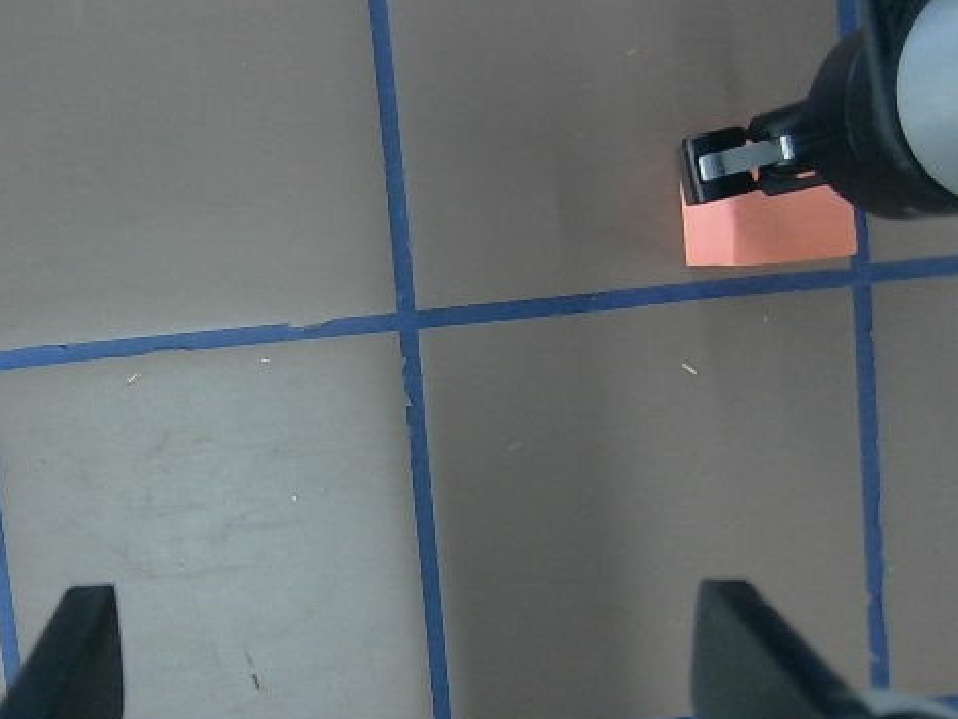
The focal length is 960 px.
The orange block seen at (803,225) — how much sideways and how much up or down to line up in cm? right: 19.8; up: 4.6
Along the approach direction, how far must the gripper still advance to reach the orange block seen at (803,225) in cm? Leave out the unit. 30.4
